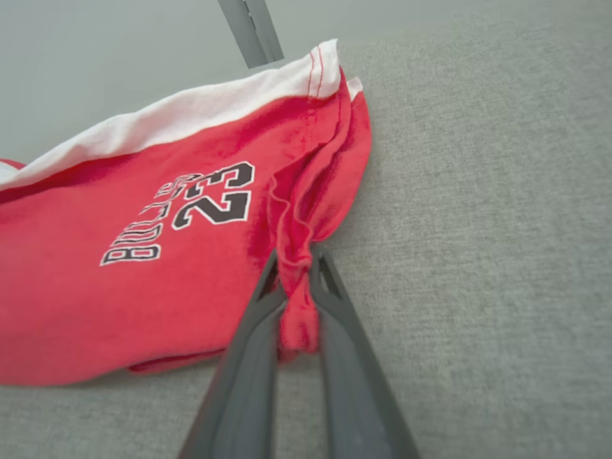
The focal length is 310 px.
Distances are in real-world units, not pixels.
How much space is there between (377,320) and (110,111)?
30.90 inches

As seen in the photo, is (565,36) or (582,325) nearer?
(582,325)

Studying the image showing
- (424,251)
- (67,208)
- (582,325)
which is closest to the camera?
(582,325)

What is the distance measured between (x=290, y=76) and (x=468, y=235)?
0.113 meters

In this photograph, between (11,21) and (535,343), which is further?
(11,21)

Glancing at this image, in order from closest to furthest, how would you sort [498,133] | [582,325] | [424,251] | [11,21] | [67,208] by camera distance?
[582,325], [424,251], [498,133], [67,208], [11,21]

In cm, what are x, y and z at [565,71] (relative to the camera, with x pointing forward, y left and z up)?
(15.3, -12.4, 7.6)

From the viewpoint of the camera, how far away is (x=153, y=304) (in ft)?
0.389

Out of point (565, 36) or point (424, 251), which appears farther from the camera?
point (565, 36)

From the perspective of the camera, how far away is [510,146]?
5.23 inches

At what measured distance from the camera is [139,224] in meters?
0.144

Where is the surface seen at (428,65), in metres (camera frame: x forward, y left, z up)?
(0.190, -0.073, 0.098)

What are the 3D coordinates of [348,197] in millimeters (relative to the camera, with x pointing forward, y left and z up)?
(125, -17, 12)

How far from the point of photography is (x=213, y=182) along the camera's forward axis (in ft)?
0.467

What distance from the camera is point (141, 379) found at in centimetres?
11.6

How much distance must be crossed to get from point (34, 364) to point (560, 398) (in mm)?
184

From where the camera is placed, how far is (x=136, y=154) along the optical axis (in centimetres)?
17.8

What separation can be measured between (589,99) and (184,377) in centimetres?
20.0

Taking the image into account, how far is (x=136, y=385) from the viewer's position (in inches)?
4.55

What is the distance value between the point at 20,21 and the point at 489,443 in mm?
851

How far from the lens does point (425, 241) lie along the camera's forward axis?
11.8cm

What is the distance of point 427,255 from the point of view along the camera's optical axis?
0.374ft

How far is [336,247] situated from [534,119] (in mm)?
102
